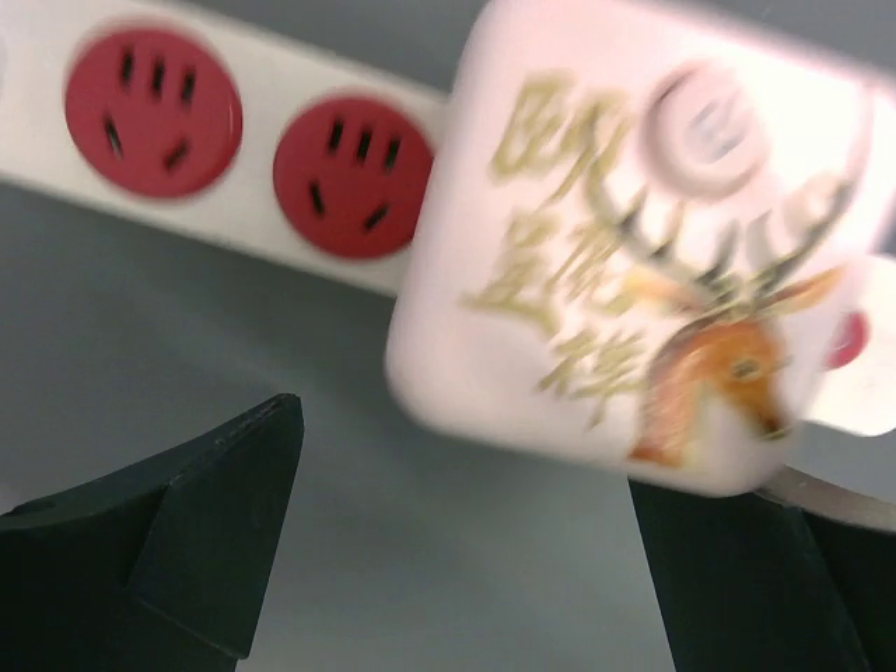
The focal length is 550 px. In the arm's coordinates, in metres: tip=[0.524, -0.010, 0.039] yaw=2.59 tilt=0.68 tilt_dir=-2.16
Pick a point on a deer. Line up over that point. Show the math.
Deer: pixel (630, 252)
Spot straight below the gripper: (457, 392)
Gap right in the picture ~ 0.020 m
Gap up in the picture ~ 0.044 m
Picture right, in the arm's axes = (cos(yaw), sin(yaw)) = (cos(2.59), sin(2.59)) = (-0.852, 0.524)
Picture up, in the arm's axes = (-sin(yaw), cos(yaw)) = (-0.524, -0.852)
Move = gap right * picture right + gap up * picture up = 0.020 * (-0.852, 0.524) + 0.044 * (-0.524, -0.852) = (-0.040, -0.027) m
Target = tip + move = (0.524, -0.010) + (-0.040, -0.027) = (0.484, -0.037) m
Distance to move = sqrt((-0.040)**2 + (-0.027)**2) = 0.048 m
Lined up before moving (within 0.02 m)? 0.048 >= 0.02, so no
